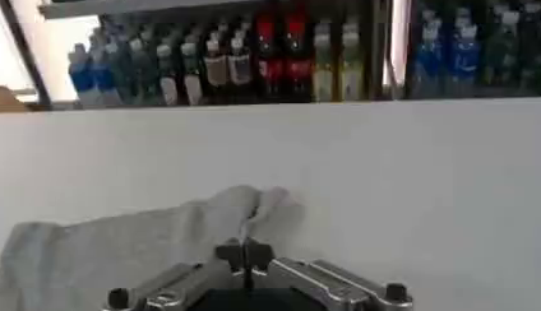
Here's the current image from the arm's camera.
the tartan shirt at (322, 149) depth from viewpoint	No tartan shirt in view
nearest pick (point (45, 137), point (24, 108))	Point (45, 137)
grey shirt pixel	(114, 265)
